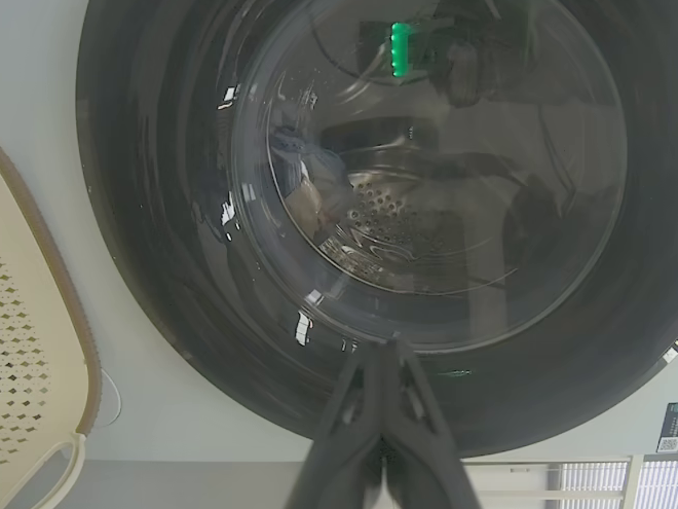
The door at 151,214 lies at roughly 41 centimeters from the camera.
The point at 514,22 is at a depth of 34 centimeters.
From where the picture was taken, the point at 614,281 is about 37 centimeters away.
